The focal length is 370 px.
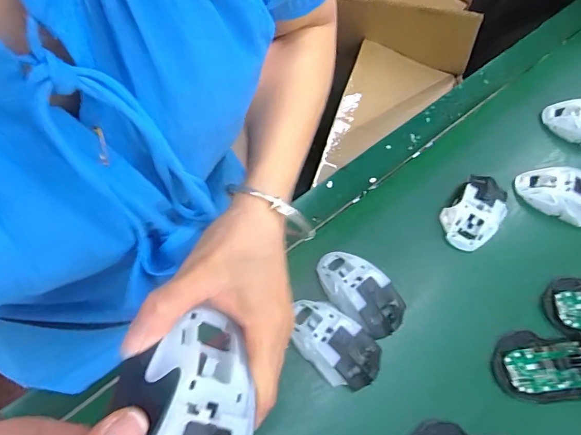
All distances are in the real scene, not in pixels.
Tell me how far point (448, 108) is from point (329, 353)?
1.406ft

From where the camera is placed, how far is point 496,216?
48.3 cm

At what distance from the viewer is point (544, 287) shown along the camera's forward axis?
1.558 ft

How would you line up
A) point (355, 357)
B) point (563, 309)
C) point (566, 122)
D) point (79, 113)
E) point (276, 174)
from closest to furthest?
point (79, 113), point (276, 174), point (355, 357), point (563, 309), point (566, 122)

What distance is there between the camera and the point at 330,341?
40.7 centimetres

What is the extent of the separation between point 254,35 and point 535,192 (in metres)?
0.485

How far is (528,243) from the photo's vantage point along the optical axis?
1.658 ft

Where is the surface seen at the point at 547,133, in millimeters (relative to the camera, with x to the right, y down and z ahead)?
(393, -129, 591)

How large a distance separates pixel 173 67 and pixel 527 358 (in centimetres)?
46.9

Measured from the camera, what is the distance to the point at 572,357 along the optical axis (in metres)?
0.429

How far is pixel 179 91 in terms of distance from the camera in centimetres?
17.3

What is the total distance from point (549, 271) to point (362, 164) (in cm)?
27.4

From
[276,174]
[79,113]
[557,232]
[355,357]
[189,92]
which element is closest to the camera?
[79,113]

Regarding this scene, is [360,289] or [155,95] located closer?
[155,95]

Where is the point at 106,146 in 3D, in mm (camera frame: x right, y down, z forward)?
(-84, -32, 167)

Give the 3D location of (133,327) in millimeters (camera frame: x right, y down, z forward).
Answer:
(-79, 55, 184)

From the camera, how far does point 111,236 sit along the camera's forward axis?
7.43 inches

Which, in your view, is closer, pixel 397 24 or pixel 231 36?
pixel 231 36

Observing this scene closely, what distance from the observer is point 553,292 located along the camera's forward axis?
46.9 centimetres

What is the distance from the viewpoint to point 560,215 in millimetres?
517

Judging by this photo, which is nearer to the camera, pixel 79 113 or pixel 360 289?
pixel 79 113

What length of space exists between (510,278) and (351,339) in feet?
0.768

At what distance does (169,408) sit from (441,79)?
0.689 metres
